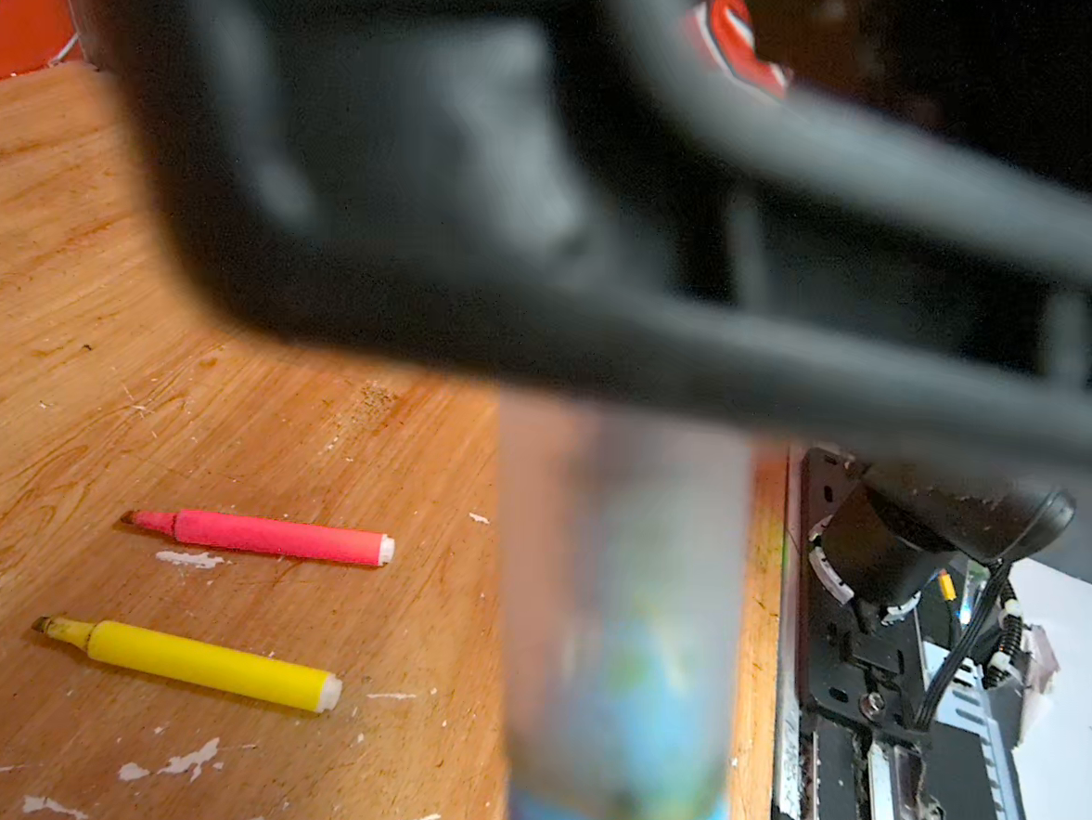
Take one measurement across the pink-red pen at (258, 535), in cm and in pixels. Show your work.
Actual size ≈ 12.2 cm
Edges: (126, 519), (392, 553)
Apparent size = √((392 - 126)² + (553 - 519)²) = 268 px
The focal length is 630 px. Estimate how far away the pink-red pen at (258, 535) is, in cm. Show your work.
Distance = focal length · actual size / apparent size = 630 · 12.2 / 268 = 28.7 cm
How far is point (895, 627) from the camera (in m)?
0.370
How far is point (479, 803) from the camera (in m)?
0.258
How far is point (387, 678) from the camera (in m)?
0.281
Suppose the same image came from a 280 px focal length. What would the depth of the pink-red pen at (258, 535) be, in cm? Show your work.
Distance = focal length · actual size / apparent size = 280 · 12.2 / 268 = 12.7 cm
